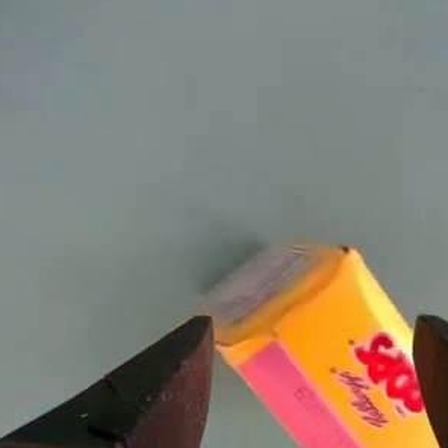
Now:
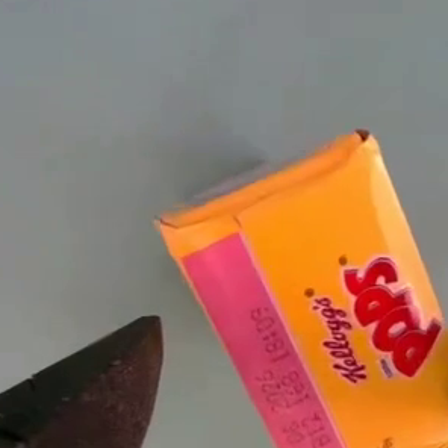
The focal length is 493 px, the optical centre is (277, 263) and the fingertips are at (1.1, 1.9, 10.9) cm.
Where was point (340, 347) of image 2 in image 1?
[363, 403]
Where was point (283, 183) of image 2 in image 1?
[297, 297]
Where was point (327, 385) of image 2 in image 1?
[361, 433]
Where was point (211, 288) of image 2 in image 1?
[263, 383]
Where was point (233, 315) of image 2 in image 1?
[283, 399]
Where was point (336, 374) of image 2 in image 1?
[365, 424]
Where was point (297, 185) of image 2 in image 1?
[307, 296]
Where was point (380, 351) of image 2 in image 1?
[393, 400]
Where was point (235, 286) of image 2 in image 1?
[280, 378]
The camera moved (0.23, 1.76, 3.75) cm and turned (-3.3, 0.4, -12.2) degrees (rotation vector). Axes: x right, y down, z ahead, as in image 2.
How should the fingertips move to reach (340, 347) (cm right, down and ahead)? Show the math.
Match in image 1: (363, 403)
Lens distortion: small
Without the rotation = (363, 403) rotated by (3.3, -0.4, 12.2) degrees = (330, 387)
Shift in y = 387 - 347 = 40 px
Pixels from centre = 387 - 263 = 124 px
Depth = (focal length * move down - pixels from centre * move ahead) / shift = (493 * 1.76 - 124 * 3.75) / 40 = (867.68 - 465) / 40 = 402.68 / 40 = 10.1 cm
Right of the camera = (x - centre x) * depth / focal length = (340 - 277) * 10.1 / 493 = 1.3 cm
Down from the camera = (y - centre y) * depth / focal length = (347 - 263) * 10.1 / 493 = 1.7 cm
From the fingertips = (right, down, depth) - fingertips = (1.3, 1.7, 10.1) - (1.1, 1.9, 10.9) = (0.2, -0.2, -0.8) cm
Would the fingertips close on that exact spot? yes
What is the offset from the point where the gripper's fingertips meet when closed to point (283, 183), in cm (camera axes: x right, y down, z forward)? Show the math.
Match in image 1: (297, 297)
Lens distortion: small
Without the rotation = (297, 297) rotated by (3.3, -0.4, 12.2) degrees = (289, 272)
Shift in y = 272 - 183 = 89 px
Pixels from centre = 272 - 263 = 9 px
Depth = (focal length * move down - pixels from centre * move ahead) / shift = (493 * 1.76 - 9 * 3.75) / 89 = (867.68 - 33.75) / 89 = 833.93 / 89 = 9.4 cm
Right of the camera = (x - centre x) * depth / focal length = (283 - 277) * 9.4 / 493 = 0.1 cm
Down from the camera = (y - centre y) * depth / focal length = (183 - 263) * 9.4 / 493 = -1.5 cm
From the fingertips = (right, down, depth) - fingertips = (0.1, -1.5, 9.4) - (1.1, 1.9, 10.9) = (-1.0, -3.4, -1.5) cm
Would the fingertips close on that exact spot? no
